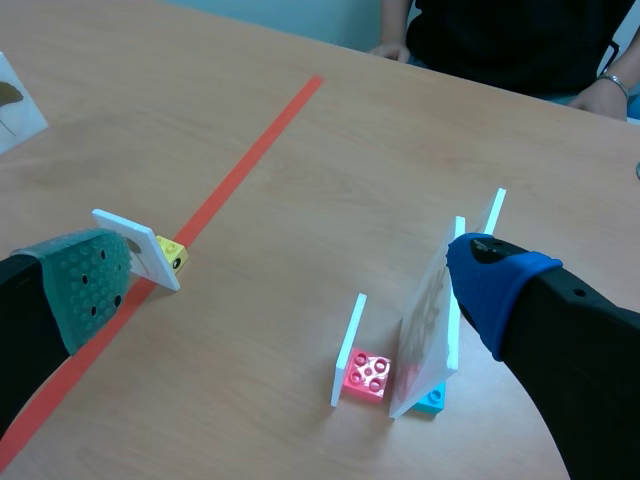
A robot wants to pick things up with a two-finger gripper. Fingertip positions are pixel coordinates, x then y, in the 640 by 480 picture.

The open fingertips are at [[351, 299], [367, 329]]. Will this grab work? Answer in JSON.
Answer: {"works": false, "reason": "blocked"}

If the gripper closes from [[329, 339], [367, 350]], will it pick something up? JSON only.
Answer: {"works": true}

